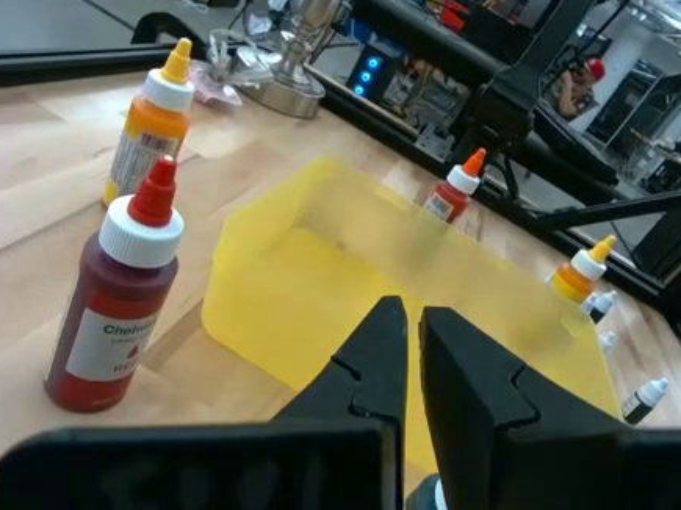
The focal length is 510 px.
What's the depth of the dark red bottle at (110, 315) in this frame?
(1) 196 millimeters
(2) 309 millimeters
(1) 196 millimeters
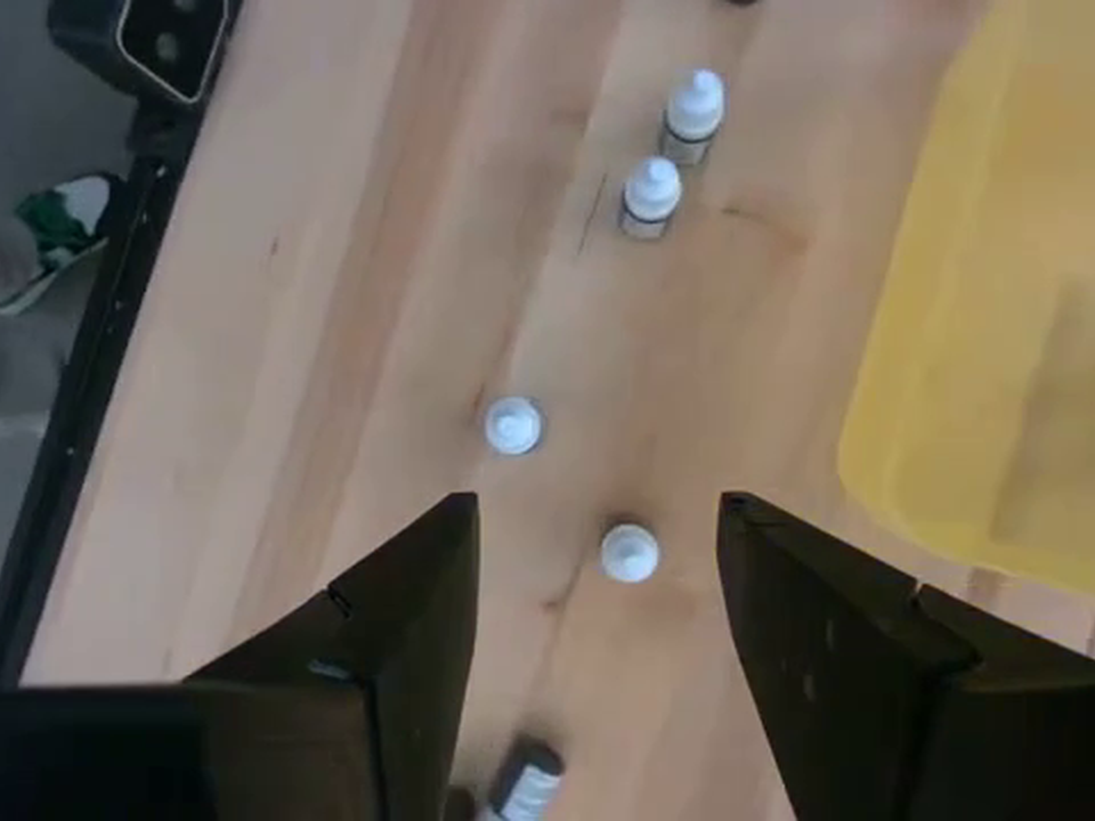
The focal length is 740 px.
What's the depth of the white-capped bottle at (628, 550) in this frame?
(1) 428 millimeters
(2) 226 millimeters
(2) 226 millimeters
